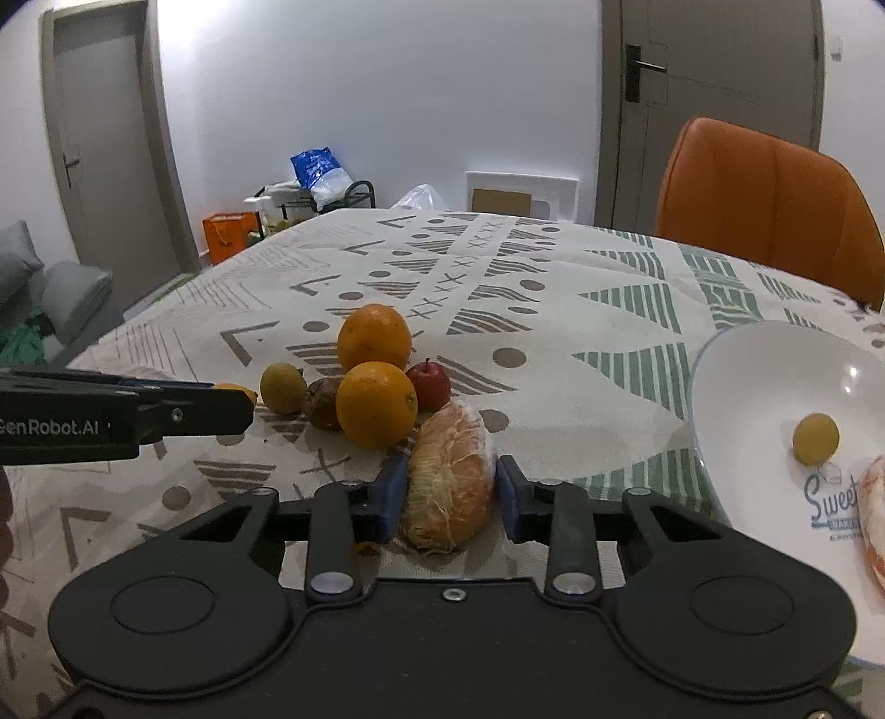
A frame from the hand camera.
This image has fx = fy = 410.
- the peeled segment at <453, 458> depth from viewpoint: 139 mm
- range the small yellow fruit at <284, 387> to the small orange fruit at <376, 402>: 62 mm
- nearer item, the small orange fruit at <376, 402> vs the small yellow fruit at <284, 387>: the small orange fruit
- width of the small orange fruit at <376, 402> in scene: 36 mm
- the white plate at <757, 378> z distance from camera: 181 mm
